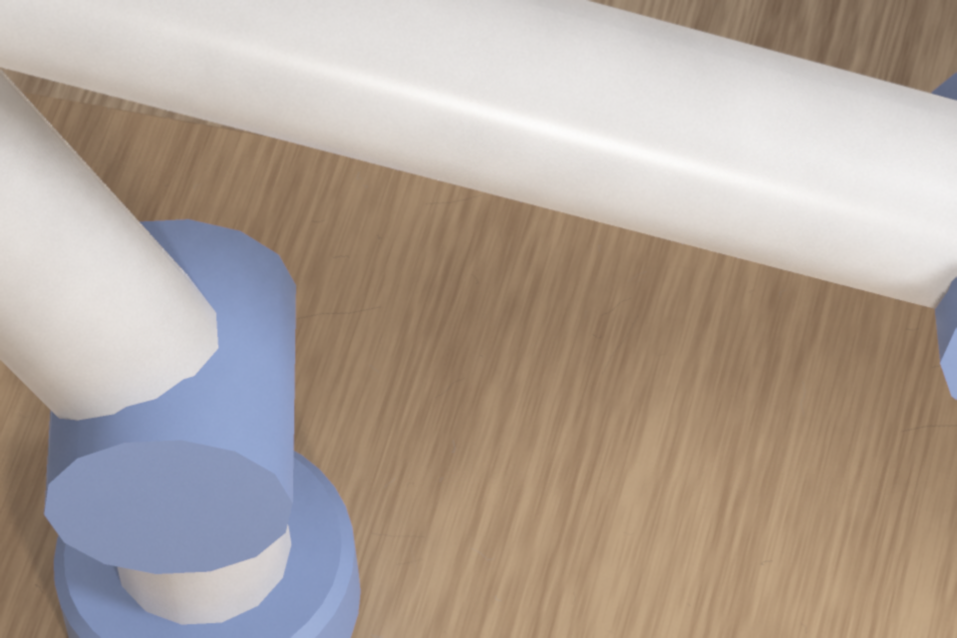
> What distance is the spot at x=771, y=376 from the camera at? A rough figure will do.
1.4 metres
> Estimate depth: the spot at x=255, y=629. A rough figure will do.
1.3 metres
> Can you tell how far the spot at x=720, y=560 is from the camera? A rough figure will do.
1.3 metres
